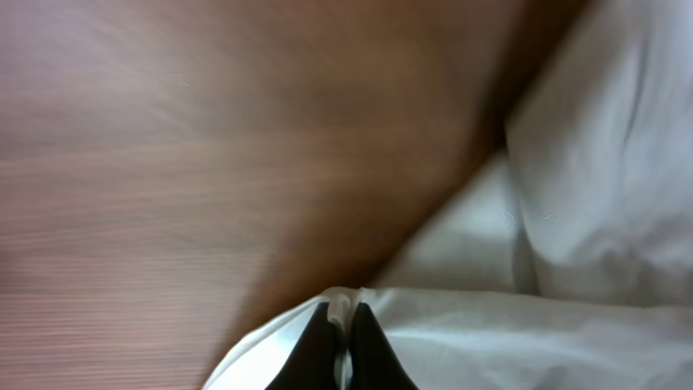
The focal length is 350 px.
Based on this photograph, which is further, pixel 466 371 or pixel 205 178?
pixel 466 371

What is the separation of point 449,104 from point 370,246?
0.189 ft

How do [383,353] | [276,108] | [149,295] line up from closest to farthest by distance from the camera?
[383,353] < [276,108] < [149,295]

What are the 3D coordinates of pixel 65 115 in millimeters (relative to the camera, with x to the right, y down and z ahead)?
(-88, -25, 109)

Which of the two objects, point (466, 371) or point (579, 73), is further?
point (466, 371)

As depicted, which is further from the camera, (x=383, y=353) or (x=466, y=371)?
(x=466, y=371)

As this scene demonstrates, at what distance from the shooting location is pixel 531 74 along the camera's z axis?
11.5 cm

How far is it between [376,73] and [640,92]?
93 millimetres

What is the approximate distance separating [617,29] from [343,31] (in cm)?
8.9

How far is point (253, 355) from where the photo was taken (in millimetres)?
133

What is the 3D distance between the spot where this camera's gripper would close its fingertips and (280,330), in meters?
0.045

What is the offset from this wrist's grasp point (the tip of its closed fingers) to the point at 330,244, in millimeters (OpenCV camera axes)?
(-5, -16, 36)

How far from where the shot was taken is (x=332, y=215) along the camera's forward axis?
0.127 meters

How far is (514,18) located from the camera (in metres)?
0.109

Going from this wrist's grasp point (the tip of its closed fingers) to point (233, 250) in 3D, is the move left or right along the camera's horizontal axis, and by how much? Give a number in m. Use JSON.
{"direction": "left", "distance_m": 0.041}

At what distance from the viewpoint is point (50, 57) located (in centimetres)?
10.3

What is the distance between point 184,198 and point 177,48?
4.8 centimetres

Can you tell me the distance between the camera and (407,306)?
0.138 m

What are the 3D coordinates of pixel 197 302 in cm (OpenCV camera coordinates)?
(-5.8, 4.1, 13.5)

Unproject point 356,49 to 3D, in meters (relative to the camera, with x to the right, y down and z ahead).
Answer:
(0.003, -0.045, 0.108)

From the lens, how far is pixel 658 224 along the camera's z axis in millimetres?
139

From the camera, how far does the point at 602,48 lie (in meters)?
0.114

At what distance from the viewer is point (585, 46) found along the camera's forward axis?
0.370 feet

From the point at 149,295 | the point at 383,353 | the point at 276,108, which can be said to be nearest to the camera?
the point at 383,353

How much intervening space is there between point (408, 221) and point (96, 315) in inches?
4.92

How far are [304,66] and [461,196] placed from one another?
0.071 metres

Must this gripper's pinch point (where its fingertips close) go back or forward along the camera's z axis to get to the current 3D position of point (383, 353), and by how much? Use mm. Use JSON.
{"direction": "back", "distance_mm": 29}
